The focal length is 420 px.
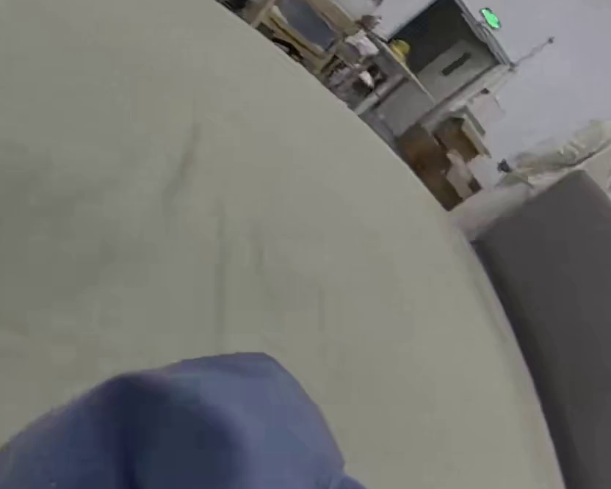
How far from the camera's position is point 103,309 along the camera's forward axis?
200mm

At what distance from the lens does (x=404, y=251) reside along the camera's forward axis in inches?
26.44

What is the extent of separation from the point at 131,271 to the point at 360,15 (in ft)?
8.936

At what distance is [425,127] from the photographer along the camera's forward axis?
6.125 meters

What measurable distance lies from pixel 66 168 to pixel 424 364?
0.417 m

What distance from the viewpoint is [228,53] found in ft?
2.326

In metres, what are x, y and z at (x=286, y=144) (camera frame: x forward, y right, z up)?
(0.577, -0.024, 0.140)

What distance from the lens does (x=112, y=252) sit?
231mm

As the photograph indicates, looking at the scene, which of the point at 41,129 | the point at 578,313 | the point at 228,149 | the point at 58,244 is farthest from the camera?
the point at 578,313

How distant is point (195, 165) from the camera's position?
1.192 ft

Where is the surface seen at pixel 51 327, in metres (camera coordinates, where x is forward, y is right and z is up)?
(0.171, -0.121, -0.035)

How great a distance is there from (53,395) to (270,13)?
108.06 inches

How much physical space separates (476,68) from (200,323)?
7011 mm

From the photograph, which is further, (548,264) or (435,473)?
(548,264)

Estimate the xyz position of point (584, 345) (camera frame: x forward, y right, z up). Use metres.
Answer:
(0.958, 0.760, -0.214)

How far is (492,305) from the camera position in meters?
1.061

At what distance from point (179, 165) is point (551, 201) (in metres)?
1.328

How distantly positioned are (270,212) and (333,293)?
0.098m

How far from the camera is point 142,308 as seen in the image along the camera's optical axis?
0.220 metres

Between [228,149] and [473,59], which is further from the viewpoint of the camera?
[473,59]

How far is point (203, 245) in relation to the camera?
298mm

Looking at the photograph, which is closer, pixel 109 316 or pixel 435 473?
pixel 109 316

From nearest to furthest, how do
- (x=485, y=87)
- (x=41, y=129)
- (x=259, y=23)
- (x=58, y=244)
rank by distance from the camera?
1. (x=58, y=244)
2. (x=41, y=129)
3. (x=259, y=23)
4. (x=485, y=87)
